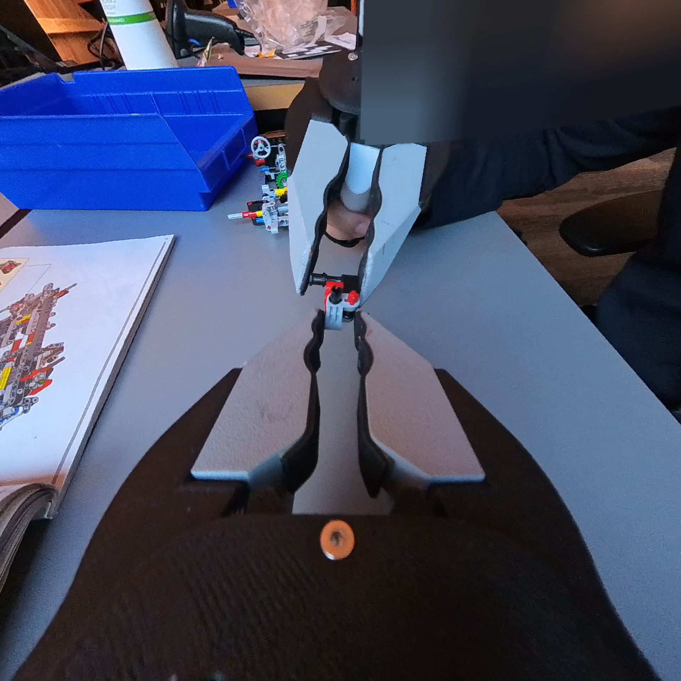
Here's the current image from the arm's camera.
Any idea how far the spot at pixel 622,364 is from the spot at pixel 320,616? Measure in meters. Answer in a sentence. The estimated distance from the spot at pixel 320,616 to the spot at pixel 622,364 is 0.256m.
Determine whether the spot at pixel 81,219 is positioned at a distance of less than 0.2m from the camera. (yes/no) no
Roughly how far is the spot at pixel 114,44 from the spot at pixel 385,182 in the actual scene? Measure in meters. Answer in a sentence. The spot at pixel 114,44 and the spot at pixel 385,182 sit about 0.820m from each other.
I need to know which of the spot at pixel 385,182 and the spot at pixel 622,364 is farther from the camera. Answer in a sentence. Of the spot at pixel 385,182 and the spot at pixel 622,364, the one sitting further away is the spot at pixel 622,364.
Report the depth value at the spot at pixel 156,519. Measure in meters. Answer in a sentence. The scene depth at the spot at pixel 156,519 is 0.056m.
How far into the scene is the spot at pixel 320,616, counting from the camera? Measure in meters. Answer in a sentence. From the viewpoint of this photo, the spot at pixel 320,616 is 0.042m away.
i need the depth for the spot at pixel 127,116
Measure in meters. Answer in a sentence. From the viewpoint of this photo, the spot at pixel 127,116 is 0.270m away.
